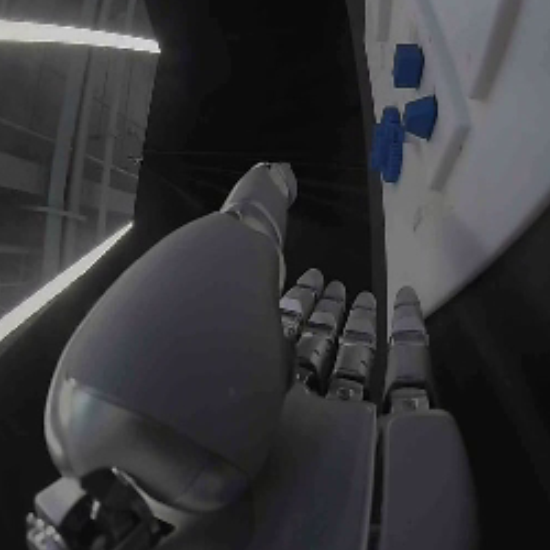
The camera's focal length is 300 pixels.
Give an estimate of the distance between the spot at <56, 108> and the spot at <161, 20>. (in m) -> 1.452 metres
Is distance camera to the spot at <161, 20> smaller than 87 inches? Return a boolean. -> true
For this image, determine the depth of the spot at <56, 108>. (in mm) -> 1908 millimetres
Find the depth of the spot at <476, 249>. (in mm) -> 127 millimetres
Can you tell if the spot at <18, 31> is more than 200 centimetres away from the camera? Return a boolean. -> false
